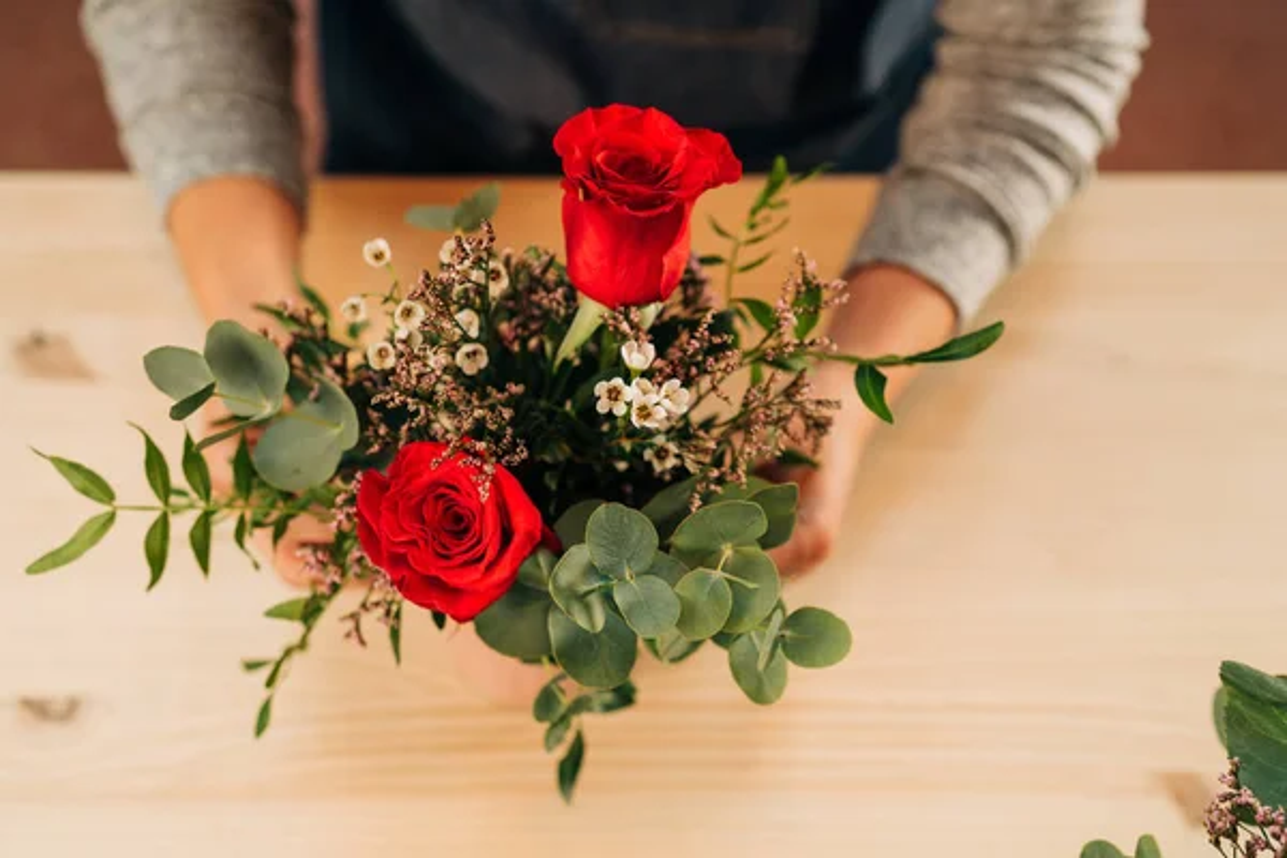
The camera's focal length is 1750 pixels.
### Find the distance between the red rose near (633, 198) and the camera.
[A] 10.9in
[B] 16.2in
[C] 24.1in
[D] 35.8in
C

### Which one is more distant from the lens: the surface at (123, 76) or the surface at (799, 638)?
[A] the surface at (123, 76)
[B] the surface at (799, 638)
A

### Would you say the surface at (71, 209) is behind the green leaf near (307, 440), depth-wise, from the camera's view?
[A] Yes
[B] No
A

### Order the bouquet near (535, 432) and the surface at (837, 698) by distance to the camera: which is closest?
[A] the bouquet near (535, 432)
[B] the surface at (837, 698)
A

